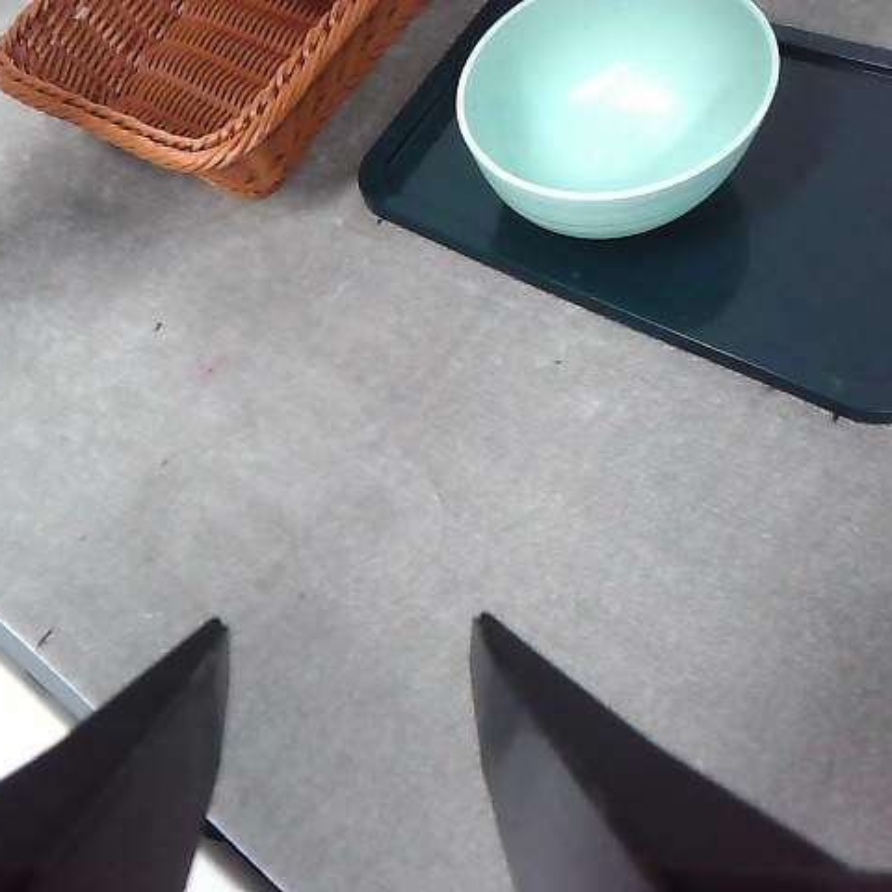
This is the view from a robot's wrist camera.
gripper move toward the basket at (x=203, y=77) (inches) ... 3 left, 4 up and 16 forward
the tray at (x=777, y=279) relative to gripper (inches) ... 7 right, 0 up and 9 forward
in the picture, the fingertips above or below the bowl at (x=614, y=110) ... below
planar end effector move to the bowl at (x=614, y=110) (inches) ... 5 right and 3 up
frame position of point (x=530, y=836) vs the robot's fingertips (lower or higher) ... lower
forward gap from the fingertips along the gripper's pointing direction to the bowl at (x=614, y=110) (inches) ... 12
